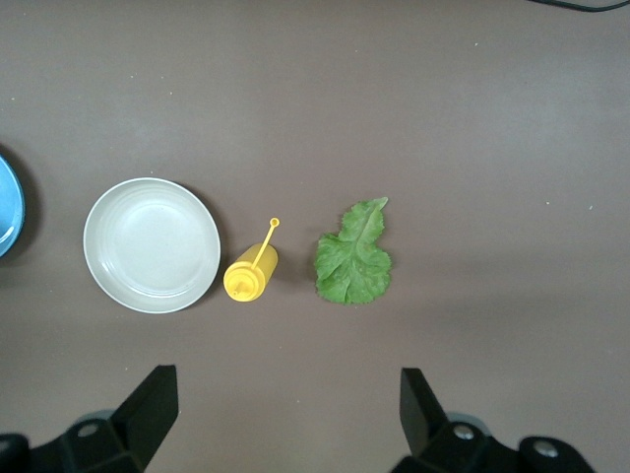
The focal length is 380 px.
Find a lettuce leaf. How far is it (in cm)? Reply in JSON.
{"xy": [352, 268], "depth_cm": 55.7}
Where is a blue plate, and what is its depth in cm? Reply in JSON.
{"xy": [12, 196], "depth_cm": 54.4}
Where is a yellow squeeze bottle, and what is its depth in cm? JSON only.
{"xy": [246, 278], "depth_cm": 41.8}
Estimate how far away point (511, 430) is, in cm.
61.0
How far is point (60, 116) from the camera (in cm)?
54.3
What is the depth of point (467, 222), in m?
0.56
